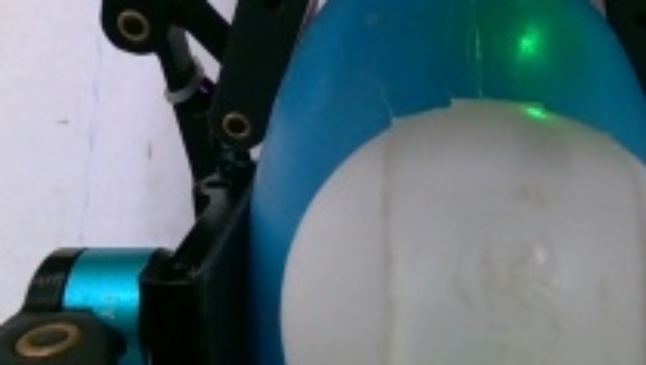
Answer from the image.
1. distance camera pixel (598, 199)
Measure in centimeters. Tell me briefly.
The camera sees pixel (598, 199) at a depth of 6 centimeters.
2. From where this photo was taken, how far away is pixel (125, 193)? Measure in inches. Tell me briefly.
Pixel (125, 193) has a depth from the camera of 11 inches.
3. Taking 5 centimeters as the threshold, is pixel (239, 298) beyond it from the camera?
yes
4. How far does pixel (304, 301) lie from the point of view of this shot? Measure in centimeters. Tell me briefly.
The distance between the lens and pixel (304, 301) is 7 centimeters.
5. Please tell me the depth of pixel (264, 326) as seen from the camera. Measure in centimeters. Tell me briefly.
In camera coordinates, pixel (264, 326) has a depth of 9 centimeters.
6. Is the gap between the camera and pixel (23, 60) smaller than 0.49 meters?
yes
